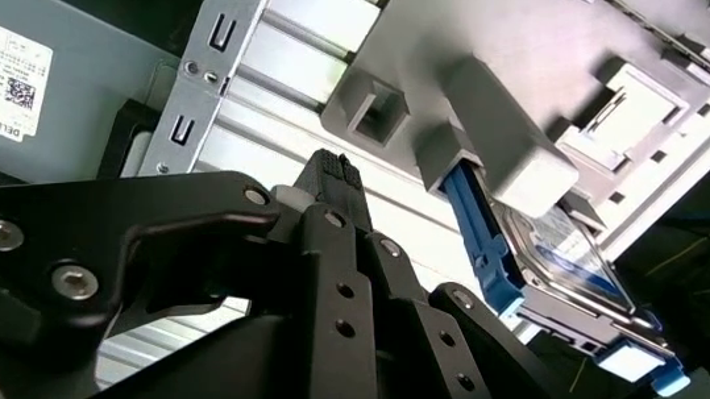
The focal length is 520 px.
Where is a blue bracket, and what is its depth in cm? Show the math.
Location: (480, 232)
Edge pixels: (465, 248), (502, 231)
Apparent size = √((502 − 465)² + (248 − 231)²) = 41 px
Real size ≈ 2.2 cm
Distance from the camera = focal length × real size / apparent size = 520 × 2.2 / 41 = 27.9 cm
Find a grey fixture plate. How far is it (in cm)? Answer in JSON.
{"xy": [502, 26], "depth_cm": 32.1}
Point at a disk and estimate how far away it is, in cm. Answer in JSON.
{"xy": [561, 254], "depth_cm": 28.6}
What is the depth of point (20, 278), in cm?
6.7
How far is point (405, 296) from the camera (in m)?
0.111
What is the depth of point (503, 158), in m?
0.234
